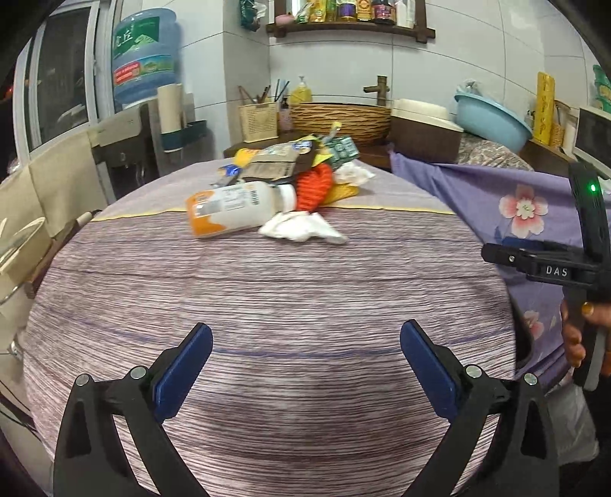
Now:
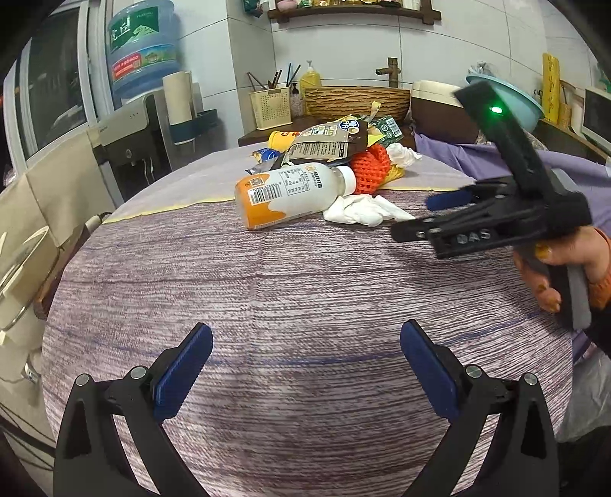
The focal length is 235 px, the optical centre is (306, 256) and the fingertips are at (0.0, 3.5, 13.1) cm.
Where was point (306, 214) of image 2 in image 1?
[246, 227]
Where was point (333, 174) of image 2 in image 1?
[272, 192]
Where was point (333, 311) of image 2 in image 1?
[239, 311]
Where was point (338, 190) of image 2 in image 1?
[278, 207]
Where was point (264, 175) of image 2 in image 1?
[209, 192]
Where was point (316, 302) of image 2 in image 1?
[228, 302]
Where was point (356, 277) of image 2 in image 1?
[269, 286]
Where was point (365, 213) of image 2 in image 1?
[293, 230]
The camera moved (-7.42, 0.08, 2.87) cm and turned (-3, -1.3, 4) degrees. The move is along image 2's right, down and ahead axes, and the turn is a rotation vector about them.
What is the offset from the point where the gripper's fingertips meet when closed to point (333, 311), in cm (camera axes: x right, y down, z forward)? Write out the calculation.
In image 1: (239, 311)
Lens distortion: small
Corrected for the turn = (239, 311) rotated by (3, 1.3, -4) degrees = (249, 302)
Disparity in x = 249 - 333 = -84 px
Pixels from centre = 249 - 306 = -57 px
Depth = (focal length · move right - pixels from centre · move ahead) / disparity = (235 · (-7.42) - (-57) · 2.87) / (-84) = (-1743.7 - (-163.59)) / (-84) = -1580.11 / (-84) = 18.8 cm
Right of the camera = (x - centre x) · depth / focal length = (333 - 306) · 18.8 / 235 = 2.2 cm
Down from the camera = (y - centre y) · depth / focal length = (311 - 256) · 18.8 / 235 = 4.4 cm
Offset = (right, down, depth) - fingertips = (2.2, 4.4, 18.8) - (0.0, 3.5, 13.1) = (2.2, 0.9, 5.7) cm
Between the fingers? no
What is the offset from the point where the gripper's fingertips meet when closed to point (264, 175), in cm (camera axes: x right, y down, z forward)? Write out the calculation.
In image 1: (209, 192)
Lens distortion: too large to triangulate
Depth ≈ 23.5 cm
Right of the camera ≈ -4.5 cm
Down from the camera ≈ -8.6 cm
Offset = (right, down, depth) - fingertips = (-4.5, -8.6, 23.5) - (0.0, 3.5, 13.1) = (-4.5, -12.1, 10.4) cm
Between the fingers? no
